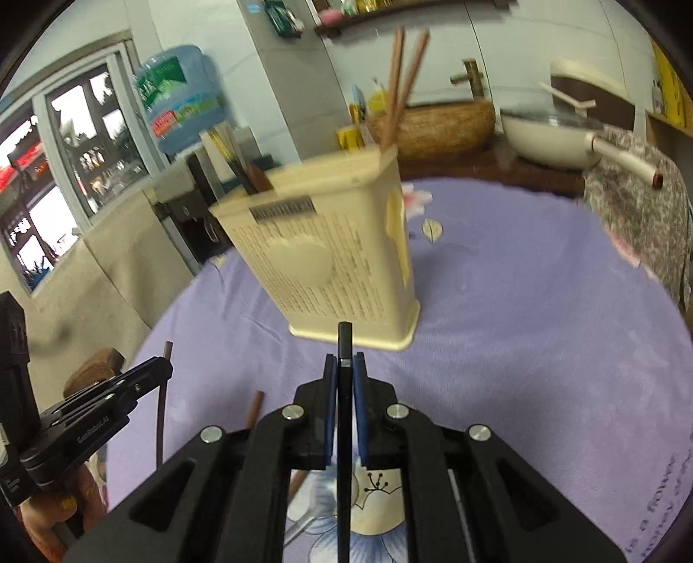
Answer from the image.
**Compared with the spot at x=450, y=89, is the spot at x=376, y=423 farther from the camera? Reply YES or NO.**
NO

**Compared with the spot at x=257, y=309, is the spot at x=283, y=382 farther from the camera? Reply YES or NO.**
NO

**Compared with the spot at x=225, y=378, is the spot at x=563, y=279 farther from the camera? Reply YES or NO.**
NO

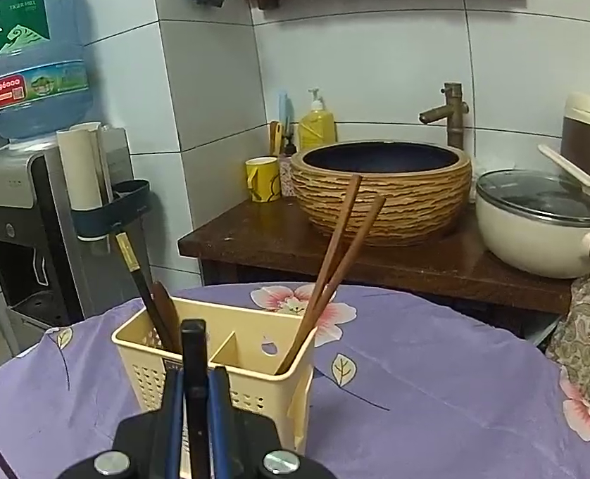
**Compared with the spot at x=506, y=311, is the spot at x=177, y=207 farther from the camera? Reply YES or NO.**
YES

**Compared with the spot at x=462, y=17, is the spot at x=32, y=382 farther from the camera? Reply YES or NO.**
NO

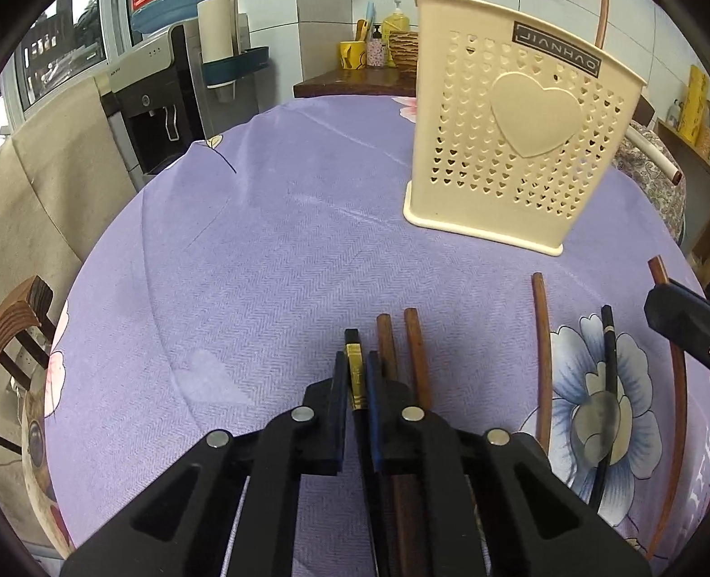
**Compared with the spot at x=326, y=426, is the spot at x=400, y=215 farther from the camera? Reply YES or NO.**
YES

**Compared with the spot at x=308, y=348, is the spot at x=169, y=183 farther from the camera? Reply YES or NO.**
YES

